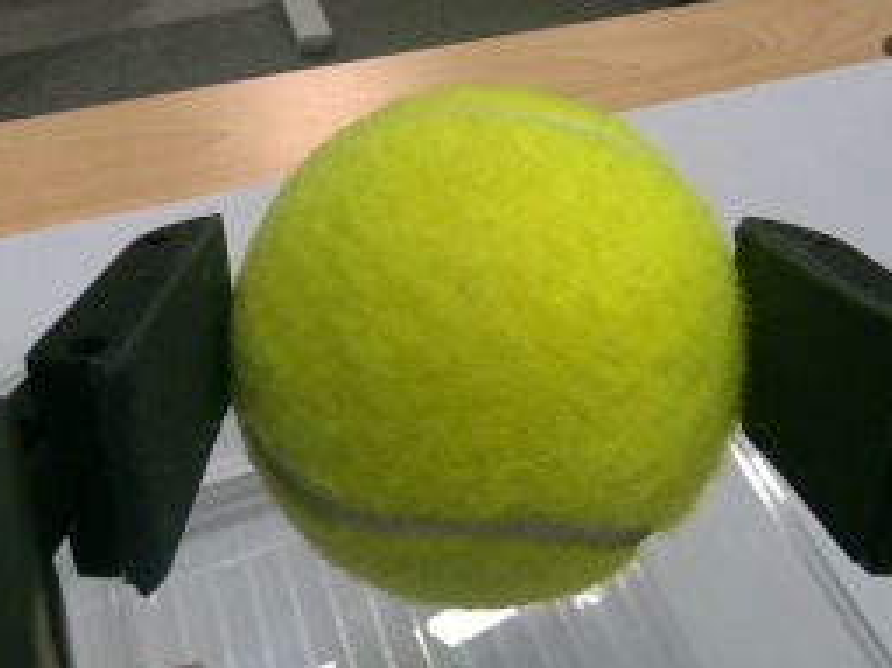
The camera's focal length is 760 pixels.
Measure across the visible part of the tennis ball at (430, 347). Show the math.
True size ≈ 5.4 cm
Endpoints: (232, 347), (739, 347)
Size in the image = 739 - 232 = 507 px
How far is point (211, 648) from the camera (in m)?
0.21
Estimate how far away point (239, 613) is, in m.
0.22
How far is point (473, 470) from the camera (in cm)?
6.9
